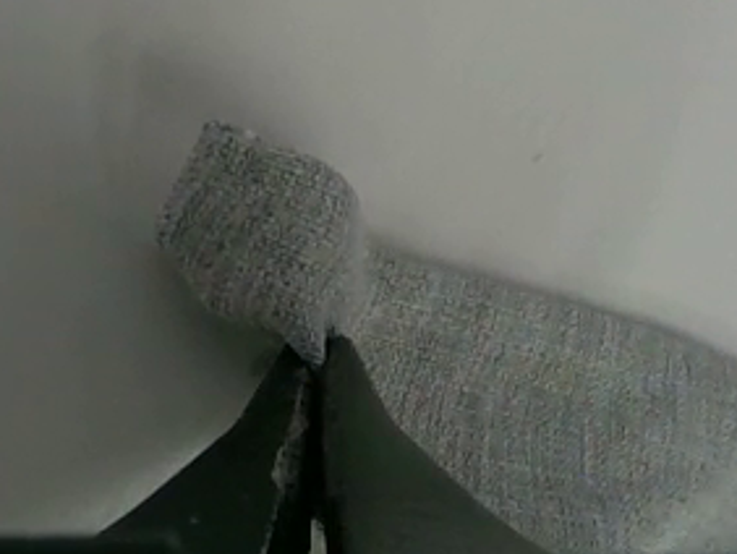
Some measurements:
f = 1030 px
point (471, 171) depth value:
165 mm
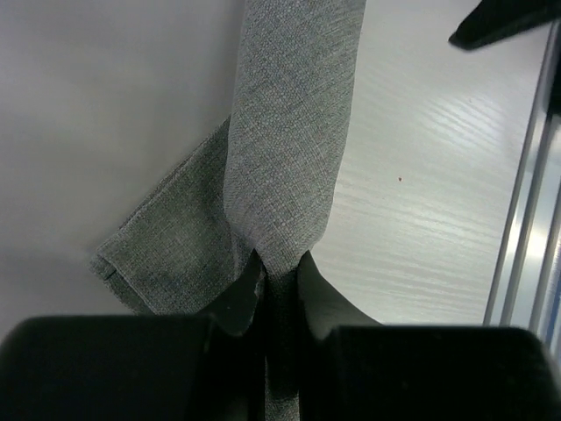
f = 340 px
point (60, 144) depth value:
127 mm
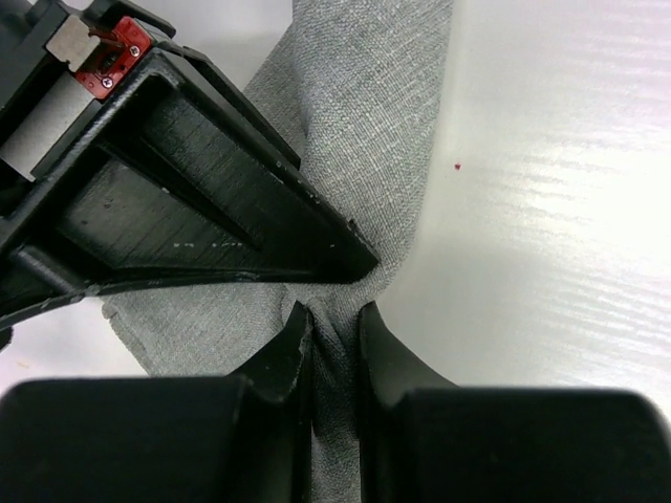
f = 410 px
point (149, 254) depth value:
112 mm
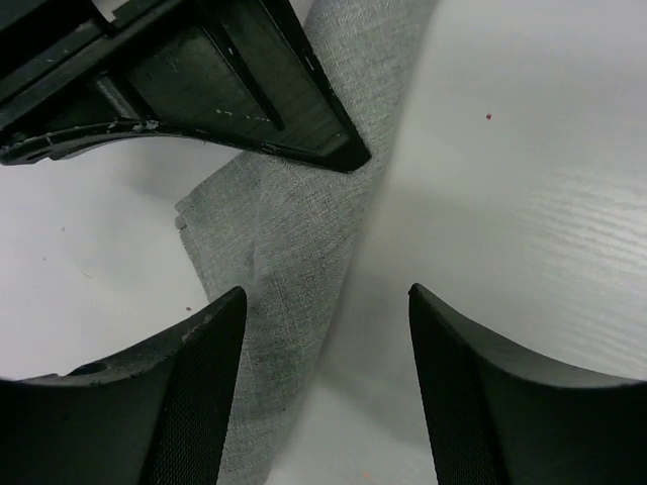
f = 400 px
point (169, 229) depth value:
236 mm
